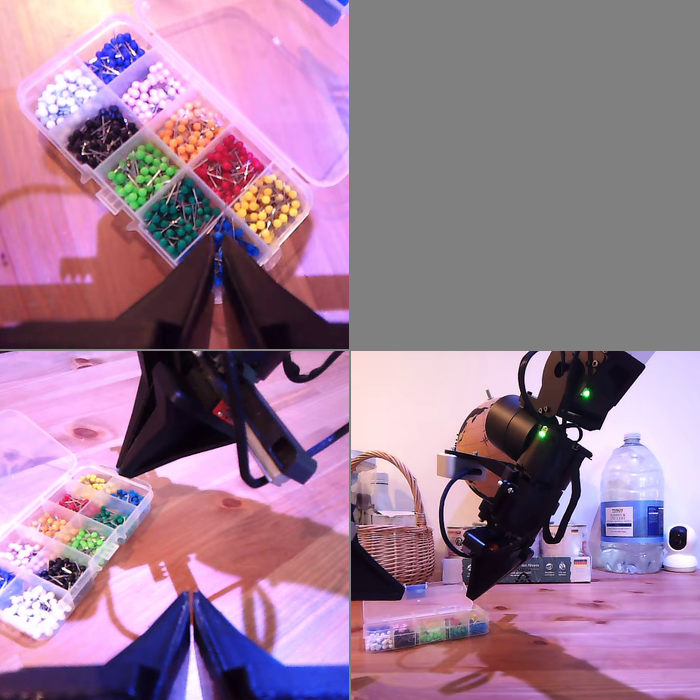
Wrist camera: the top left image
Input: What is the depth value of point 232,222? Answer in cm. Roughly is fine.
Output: 16 cm
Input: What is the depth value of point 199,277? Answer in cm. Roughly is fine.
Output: 10 cm
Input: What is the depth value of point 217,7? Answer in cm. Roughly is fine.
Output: 20 cm
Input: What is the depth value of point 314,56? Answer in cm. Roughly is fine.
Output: 19 cm
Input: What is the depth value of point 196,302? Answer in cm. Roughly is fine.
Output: 9 cm
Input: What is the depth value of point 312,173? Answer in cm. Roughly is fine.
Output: 17 cm
